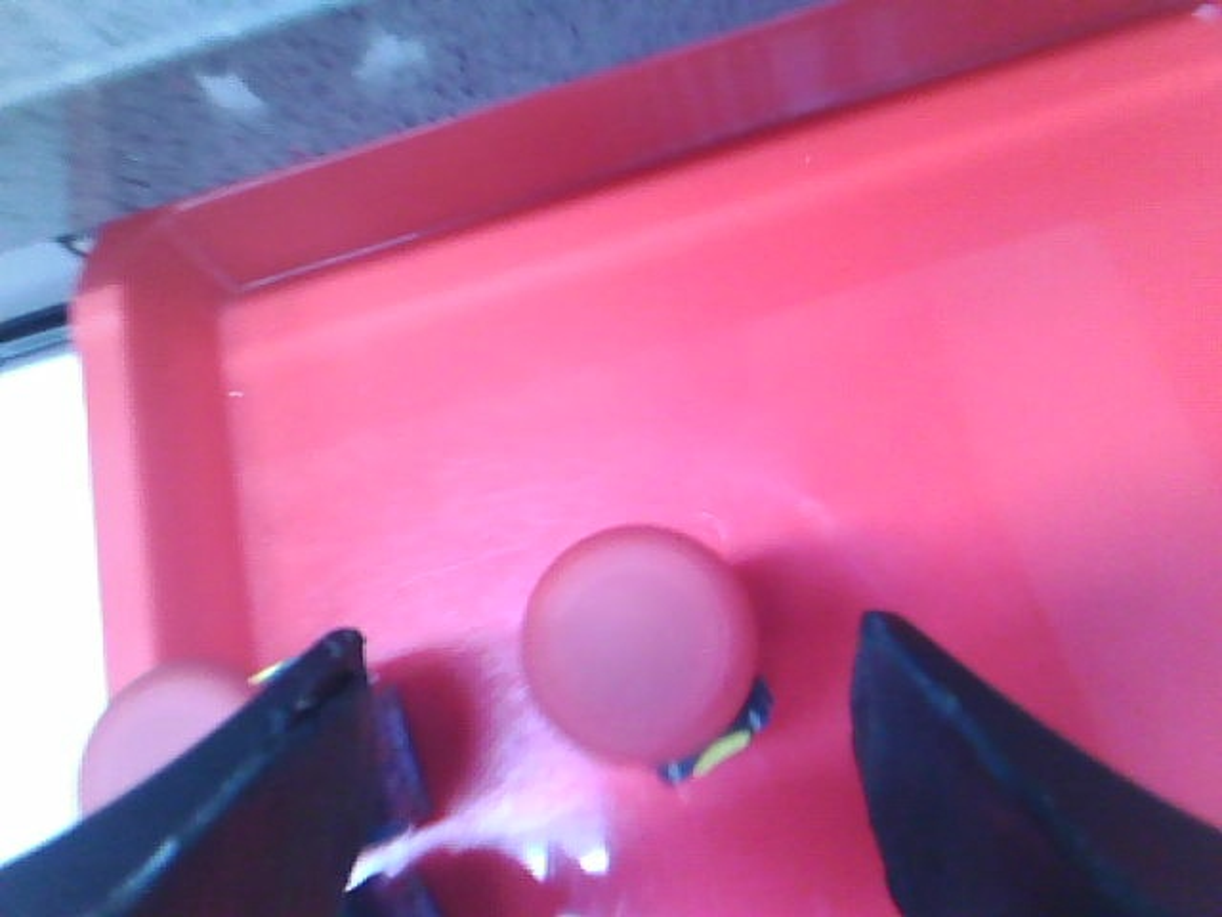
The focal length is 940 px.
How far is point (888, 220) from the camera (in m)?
0.244
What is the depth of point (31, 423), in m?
0.265
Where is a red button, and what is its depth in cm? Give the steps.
Pixel: (638, 639)
Edge pixels: (639, 526), (639, 761)
Apparent span = 761 - 526 = 235 px
Physical span ≈ 3.6 cm
Depth = focal length · physical span / apparent span = 940 · 3.6 / 235 = 14.4 cm
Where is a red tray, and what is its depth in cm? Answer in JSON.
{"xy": [888, 348], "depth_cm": 23.4}
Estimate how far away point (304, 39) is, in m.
0.181
